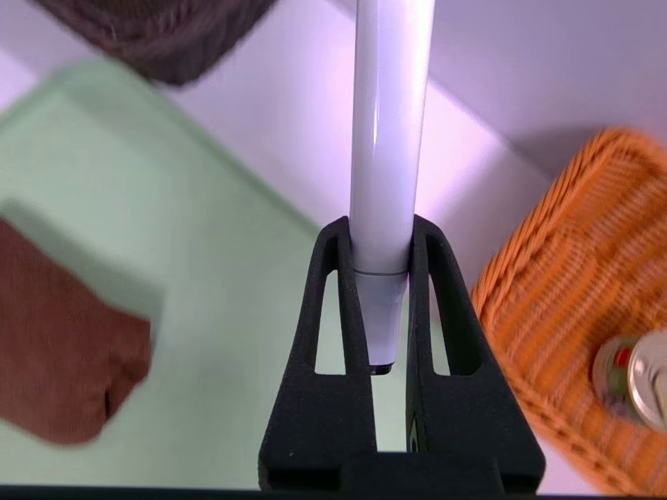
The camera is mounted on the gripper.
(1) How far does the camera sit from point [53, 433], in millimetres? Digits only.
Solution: 228
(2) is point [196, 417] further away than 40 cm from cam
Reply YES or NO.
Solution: NO
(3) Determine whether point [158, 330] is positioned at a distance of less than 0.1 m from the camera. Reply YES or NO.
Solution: NO
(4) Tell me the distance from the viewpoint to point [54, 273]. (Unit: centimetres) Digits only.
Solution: 24.0
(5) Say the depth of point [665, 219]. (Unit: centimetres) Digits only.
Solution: 30.2
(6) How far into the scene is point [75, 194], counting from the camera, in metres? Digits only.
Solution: 0.296
